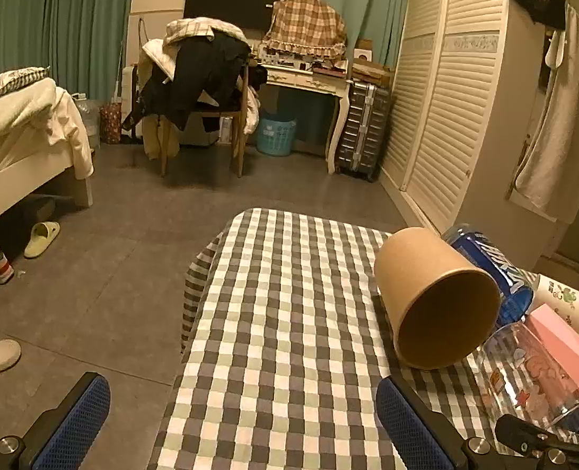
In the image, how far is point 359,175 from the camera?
2474 millimetres

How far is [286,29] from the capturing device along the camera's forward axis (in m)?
2.144

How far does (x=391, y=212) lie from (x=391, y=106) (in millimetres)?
1029

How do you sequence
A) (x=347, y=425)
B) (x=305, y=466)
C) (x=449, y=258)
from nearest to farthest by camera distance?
(x=305, y=466)
(x=347, y=425)
(x=449, y=258)

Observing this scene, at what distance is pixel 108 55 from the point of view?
7.903 feet

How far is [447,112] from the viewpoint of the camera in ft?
5.030

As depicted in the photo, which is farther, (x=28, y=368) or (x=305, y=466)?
(x=28, y=368)

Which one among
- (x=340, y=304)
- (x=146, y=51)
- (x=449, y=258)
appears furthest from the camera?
(x=146, y=51)

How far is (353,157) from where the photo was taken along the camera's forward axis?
2338mm

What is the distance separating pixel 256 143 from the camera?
8.376 feet

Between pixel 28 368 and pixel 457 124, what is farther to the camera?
pixel 457 124

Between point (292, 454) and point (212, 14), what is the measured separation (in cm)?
287.6

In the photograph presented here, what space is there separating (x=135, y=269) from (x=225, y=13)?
2.247 metres

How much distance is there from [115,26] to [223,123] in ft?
5.060

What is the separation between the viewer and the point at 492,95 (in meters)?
1.034

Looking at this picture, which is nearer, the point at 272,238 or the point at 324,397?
the point at 324,397

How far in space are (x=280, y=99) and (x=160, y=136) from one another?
1.115 m

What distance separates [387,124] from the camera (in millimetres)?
2456

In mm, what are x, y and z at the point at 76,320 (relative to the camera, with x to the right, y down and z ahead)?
(-619, 237, 783)

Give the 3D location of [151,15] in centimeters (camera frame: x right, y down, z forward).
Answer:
(-108.3, -199.9, 220.7)

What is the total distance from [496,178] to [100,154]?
2.428 metres

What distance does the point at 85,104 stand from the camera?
2.022 metres

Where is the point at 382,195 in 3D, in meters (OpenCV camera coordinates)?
(0.648, -0.288, 2.215)
